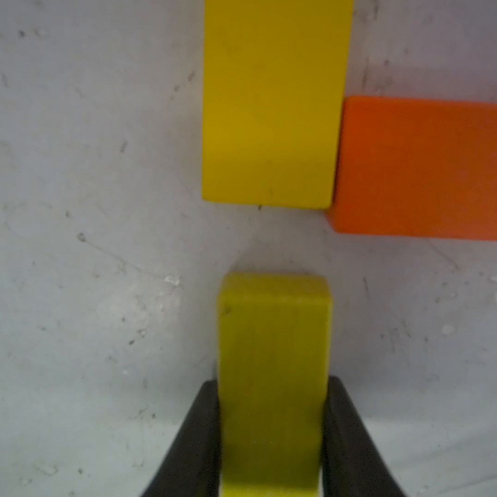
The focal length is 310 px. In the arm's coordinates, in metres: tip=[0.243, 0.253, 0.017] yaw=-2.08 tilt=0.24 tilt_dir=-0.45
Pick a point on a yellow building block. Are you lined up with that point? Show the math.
Yellow building block: at (274, 332)
Going straight down, the gripper lands at: (270, 399)
Offset right in the picture: about 0.000 m
Offset up in the picture: about 0.029 m
Picture right, in the arm's axes = (cos(yaw), sin(yaw)) = (cos(-2.08), sin(-2.08)) = (-0.487, -0.873)
Picture up, in the arm's axes = (-sin(yaw), cos(yaw)) = (0.873, -0.487)
Move = offset right * picture right + offset up * picture up = 0.000 * (-0.487, -0.873) + 0.029 * (0.873, -0.487) = (0.025, -0.014) m
Goal = tip + move = (0.243, 0.253) + (0.025, -0.014) = (0.268, 0.239) m
Distance to move = sqrt(0.025^2 + (-0.014)^2) = 0.029 m
Lined up (within 0.02 m)? 0.029 >= 0.02, so no
